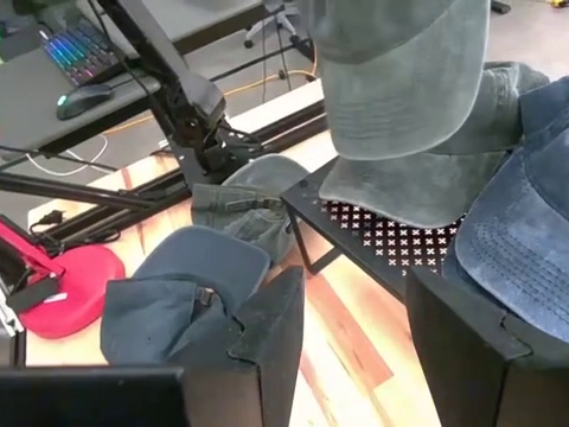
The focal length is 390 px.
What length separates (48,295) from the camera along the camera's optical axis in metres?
0.589

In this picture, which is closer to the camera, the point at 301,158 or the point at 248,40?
the point at 301,158

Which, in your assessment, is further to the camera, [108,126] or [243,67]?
[243,67]

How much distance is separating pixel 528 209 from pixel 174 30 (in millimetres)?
898

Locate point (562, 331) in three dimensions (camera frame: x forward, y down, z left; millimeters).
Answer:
(221, 74, -173)

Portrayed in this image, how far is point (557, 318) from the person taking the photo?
22.4 centimetres

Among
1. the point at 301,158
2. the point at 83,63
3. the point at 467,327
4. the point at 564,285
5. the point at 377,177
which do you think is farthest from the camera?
the point at 83,63

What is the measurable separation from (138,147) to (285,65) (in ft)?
4.178

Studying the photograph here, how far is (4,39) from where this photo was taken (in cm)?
292.4

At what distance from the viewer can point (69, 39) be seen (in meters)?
1.210

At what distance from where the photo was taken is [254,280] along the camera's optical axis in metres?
0.521

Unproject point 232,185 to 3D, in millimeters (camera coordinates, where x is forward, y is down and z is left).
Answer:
(640, -46, 82)

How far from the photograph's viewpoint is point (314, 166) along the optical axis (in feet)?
2.269

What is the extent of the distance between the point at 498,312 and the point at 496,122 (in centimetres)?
31.3

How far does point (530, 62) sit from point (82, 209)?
8.310ft

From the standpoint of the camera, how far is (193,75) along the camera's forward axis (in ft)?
1.976

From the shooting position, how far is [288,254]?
1.865 feet
